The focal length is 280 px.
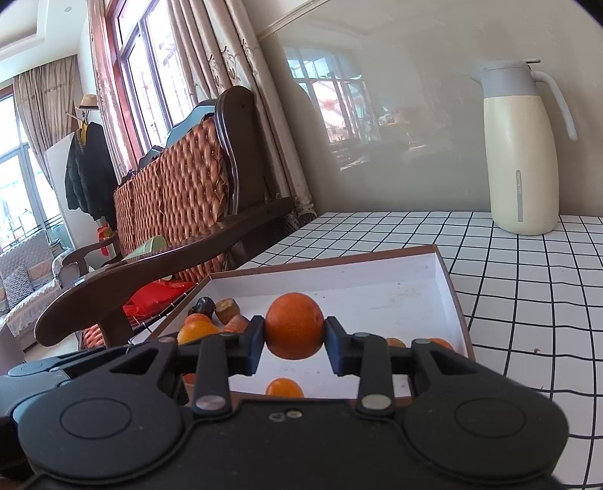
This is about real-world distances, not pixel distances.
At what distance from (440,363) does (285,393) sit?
0.497 feet

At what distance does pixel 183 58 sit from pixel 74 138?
6.113 feet

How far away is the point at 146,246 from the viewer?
95.9 centimetres

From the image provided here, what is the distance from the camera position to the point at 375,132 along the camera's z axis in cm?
56.5

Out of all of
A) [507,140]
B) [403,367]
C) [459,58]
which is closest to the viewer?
[403,367]

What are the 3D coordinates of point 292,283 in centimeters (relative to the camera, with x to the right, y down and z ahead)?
(-0.4, 3.7, 37.9)

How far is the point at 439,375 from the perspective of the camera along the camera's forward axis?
0.207ft

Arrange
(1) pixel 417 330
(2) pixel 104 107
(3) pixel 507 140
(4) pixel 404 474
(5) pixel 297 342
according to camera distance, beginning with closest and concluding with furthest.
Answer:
(4) pixel 404 474
(5) pixel 297 342
(1) pixel 417 330
(3) pixel 507 140
(2) pixel 104 107

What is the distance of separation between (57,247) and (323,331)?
335.0 centimetres

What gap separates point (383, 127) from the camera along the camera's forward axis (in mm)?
546

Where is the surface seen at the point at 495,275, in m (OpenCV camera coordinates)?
(0.244, 0.024, 0.280)

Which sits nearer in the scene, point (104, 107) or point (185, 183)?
point (185, 183)

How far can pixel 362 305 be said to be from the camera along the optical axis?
12.47 inches

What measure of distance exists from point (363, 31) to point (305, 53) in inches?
6.66

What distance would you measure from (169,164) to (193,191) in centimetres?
24.2

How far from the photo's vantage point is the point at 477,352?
0.20 metres

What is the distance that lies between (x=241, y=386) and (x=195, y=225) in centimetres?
63.0

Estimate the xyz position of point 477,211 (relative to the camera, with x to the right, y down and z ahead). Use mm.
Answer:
(372, -90, 482)

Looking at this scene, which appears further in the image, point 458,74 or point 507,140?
point 458,74

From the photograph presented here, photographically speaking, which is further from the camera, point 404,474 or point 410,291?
point 410,291

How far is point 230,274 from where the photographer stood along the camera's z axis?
1.345ft

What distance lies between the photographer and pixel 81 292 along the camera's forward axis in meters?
0.37

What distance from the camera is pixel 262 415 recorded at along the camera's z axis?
0.175ft
